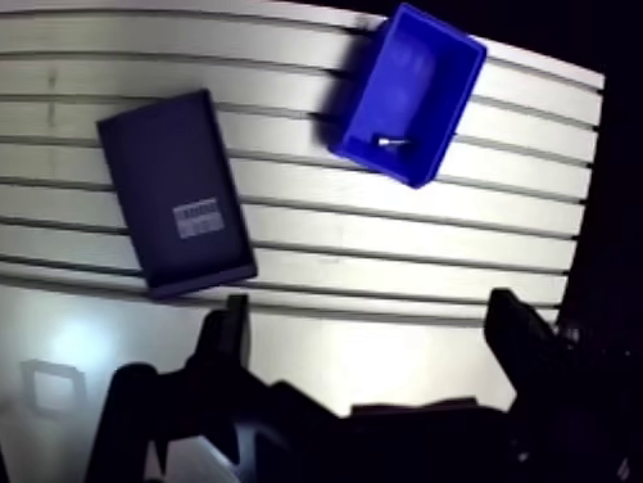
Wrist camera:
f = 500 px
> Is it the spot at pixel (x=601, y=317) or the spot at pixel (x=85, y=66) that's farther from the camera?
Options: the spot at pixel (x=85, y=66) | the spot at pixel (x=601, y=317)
the spot at pixel (x=601, y=317)
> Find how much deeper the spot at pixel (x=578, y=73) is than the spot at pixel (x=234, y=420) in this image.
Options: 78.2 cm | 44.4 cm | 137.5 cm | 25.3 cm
44.4 cm
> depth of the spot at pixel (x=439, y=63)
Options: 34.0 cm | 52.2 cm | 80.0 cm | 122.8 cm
52.2 cm
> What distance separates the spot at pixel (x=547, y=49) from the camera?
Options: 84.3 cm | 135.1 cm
135.1 cm
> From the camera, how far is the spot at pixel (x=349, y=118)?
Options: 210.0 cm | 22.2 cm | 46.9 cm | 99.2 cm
46.9 cm
